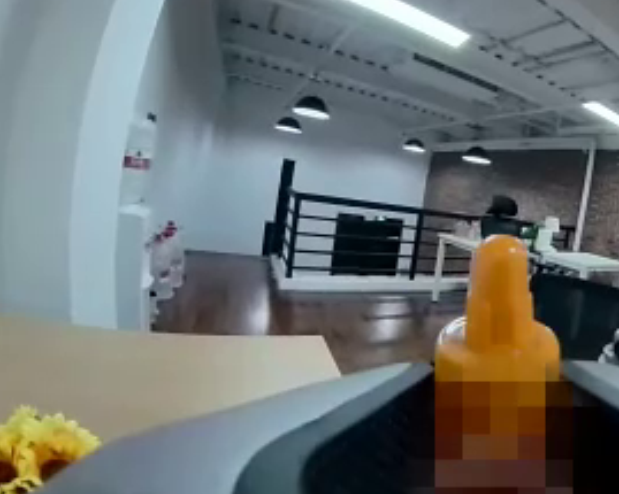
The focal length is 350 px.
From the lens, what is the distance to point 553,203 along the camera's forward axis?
4.401 metres

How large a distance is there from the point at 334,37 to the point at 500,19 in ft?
7.528

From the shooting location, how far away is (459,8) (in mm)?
2475

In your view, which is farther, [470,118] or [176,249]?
[470,118]

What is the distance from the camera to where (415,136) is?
519.9 cm

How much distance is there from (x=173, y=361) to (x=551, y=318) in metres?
1.047

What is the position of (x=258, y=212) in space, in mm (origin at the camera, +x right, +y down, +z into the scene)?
(-799, -529, 5851)

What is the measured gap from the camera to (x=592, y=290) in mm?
845

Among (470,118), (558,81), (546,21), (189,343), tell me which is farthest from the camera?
(470,118)

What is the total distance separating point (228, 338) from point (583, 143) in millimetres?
5322

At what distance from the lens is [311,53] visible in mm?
4539

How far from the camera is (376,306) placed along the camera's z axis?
3352 millimetres

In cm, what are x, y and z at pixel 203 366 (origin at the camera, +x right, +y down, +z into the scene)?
(-23.7, 25.5, 81.3)

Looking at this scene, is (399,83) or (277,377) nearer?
(277,377)

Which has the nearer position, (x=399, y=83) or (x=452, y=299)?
(x=452, y=299)

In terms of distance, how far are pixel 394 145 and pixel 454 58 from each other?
78.40 inches

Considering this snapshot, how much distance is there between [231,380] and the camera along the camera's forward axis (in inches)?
30.52

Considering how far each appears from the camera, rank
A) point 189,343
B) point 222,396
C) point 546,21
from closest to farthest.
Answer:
1. point 222,396
2. point 189,343
3. point 546,21

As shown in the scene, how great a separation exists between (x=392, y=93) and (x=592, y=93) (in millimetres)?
2849

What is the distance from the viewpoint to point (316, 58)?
4551 millimetres

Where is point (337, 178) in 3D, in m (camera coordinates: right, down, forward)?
(0.382, -1.032, 5.351)

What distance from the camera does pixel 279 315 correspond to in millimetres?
2995

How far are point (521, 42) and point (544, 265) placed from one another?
2316mm
